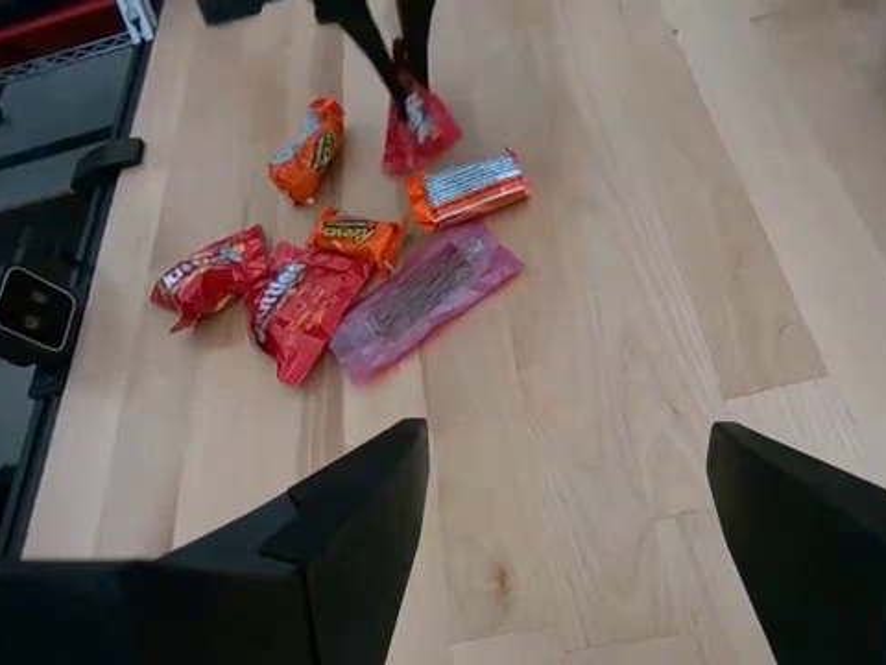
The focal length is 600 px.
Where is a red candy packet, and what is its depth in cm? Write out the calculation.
Location: (215, 276)
Endpoints: (165, 307), (264, 246)
Span in the image = √((264 − 165)² + (307 − 246)²) = 116 px
Actual span ≈ 6.8 cm
Depth = focal length × actual span / span in the image = 600 × 6.8 / 116 = 35.2 cm
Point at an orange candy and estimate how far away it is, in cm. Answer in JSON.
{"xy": [362, 239], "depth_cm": 34.3}
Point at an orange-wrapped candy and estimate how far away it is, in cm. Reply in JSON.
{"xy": [301, 163], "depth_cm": 38.2}
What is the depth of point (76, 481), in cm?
32.6
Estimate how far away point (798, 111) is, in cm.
34.2
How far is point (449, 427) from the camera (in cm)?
29.5
